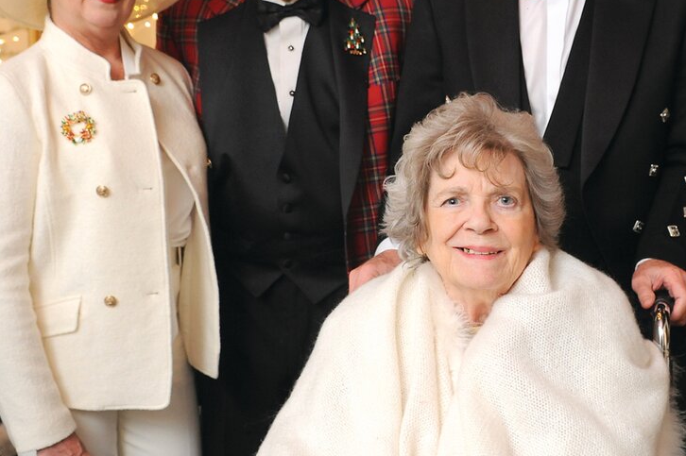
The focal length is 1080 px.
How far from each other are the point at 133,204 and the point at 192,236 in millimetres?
195

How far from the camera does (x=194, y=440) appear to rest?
2446 mm

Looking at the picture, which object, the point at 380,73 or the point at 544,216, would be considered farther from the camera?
the point at 380,73

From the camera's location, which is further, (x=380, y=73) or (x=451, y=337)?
(x=380, y=73)

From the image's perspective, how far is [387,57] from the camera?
2463 millimetres

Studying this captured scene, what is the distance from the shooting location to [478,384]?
176 cm

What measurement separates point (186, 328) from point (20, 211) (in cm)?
45

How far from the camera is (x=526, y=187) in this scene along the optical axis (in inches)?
74.1

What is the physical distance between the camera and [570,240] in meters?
2.16

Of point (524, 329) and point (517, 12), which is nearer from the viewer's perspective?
point (524, 329)

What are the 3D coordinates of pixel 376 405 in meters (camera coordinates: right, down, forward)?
(0.06, 0.29, 1.77)

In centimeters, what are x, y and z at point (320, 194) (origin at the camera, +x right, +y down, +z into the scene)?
(-5, -7, 242)

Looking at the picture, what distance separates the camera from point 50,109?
2.17 m

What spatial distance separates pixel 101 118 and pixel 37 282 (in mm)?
346

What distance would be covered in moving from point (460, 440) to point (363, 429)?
16 centimetres

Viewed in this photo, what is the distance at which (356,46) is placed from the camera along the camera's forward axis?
246cm

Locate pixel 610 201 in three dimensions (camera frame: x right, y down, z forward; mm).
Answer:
(539, -53, 2132)

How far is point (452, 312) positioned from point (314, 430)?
12.3 inches

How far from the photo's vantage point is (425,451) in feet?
5.77

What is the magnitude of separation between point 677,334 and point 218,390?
3.44ft

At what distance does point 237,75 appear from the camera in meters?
2.45
